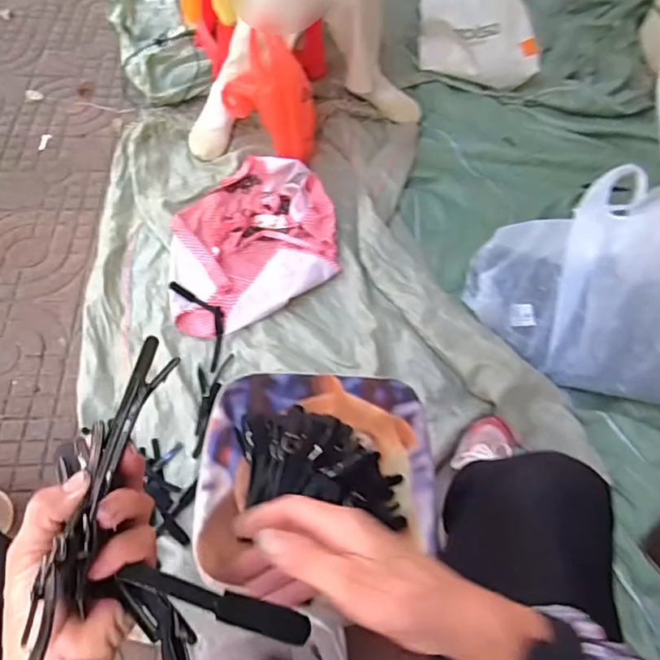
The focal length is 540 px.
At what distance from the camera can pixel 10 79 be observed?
1.49 meters

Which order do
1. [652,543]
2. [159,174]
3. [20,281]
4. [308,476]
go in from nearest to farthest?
1. [308,476]
2. [652,543]
3. [20,281]
4. [159,174]

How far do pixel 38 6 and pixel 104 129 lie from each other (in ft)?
2.32

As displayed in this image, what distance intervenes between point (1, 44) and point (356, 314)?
1401 mm

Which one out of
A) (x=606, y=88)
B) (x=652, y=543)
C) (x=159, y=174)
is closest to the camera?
(x=652, y=543)

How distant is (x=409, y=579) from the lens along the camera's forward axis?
0.28 metres

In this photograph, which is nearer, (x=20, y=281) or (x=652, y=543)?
(x=652, y=543)

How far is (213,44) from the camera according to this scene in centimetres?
150.2

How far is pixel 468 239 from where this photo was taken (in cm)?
124.0

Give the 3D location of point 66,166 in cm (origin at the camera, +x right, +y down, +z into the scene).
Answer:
(-63.3, -39.2, 129.4)

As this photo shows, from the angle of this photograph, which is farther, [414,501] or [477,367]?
[477,367]

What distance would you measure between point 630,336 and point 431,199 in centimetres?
53.3

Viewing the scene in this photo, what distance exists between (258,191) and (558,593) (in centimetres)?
106.8

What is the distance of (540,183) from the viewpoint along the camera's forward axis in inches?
53.22

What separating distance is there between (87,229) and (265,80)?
0.50 m

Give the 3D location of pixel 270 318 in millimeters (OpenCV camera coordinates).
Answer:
(-117, -22, 1065)

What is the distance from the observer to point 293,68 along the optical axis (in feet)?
3.79

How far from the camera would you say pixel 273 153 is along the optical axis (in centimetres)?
132.2

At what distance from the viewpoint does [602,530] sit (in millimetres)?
441

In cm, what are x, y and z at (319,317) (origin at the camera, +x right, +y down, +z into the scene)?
(-2.1, -2.4, 107.8)

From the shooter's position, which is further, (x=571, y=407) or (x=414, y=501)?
(x=571, y=407)

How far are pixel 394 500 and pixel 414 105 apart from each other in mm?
1161

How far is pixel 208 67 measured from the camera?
4.900 ft
